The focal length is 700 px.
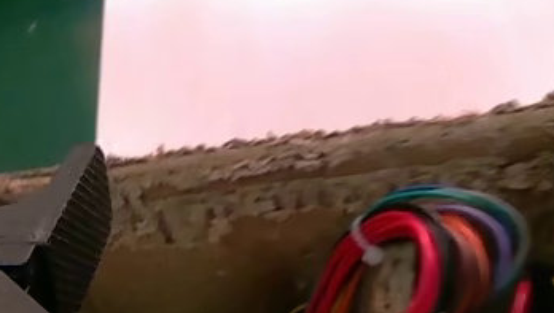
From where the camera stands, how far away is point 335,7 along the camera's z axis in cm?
62.7

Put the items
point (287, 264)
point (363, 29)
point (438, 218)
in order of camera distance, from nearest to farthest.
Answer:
point (438, 218) → point (287, 264) → point (363, 29)

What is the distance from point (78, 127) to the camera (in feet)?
4.889

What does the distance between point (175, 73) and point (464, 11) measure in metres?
0.258

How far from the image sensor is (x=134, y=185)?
23.2 centimetres

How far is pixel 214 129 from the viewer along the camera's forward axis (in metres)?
0.565

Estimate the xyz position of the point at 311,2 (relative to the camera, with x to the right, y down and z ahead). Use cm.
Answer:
(3.1, -14.3, 63.7)

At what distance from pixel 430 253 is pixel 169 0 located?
0.539 metres

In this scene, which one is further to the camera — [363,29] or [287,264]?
[363,29]

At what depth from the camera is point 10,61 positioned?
1657 mm

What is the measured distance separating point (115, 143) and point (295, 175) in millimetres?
374

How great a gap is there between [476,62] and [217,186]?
39.1cm

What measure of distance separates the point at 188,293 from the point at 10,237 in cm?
14.9

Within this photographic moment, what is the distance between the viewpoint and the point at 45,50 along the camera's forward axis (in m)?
1.661

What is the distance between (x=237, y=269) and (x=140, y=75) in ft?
1.312

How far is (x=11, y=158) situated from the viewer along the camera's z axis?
1471 millimetres

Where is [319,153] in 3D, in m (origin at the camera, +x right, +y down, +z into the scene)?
(0.013, -0.001, 0.223)

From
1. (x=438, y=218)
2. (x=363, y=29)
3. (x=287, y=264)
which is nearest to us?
(x=438, y=218)

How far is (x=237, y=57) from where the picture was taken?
60.8 cm

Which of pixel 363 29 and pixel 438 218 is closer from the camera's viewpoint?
pixel 438 218

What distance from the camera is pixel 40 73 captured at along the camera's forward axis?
161.1 centimetres

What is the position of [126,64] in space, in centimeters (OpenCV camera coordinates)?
(-13.6, -8.4, 62.9)

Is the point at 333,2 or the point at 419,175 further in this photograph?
the point at 333,2
